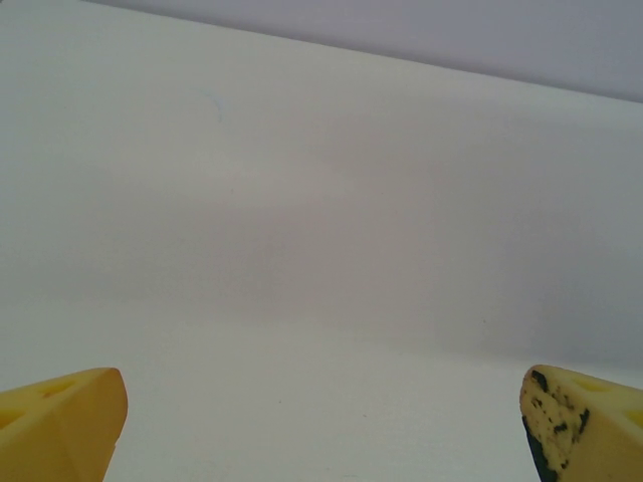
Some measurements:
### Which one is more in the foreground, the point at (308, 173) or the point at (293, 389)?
the point at (293, 389)

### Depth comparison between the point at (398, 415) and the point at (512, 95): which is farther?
the point at (512, 95)

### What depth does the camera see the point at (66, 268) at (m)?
0.302 m

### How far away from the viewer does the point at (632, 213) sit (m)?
0.440 m

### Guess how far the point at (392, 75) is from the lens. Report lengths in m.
0.482 m

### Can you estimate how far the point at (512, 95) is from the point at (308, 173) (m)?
0.311 m

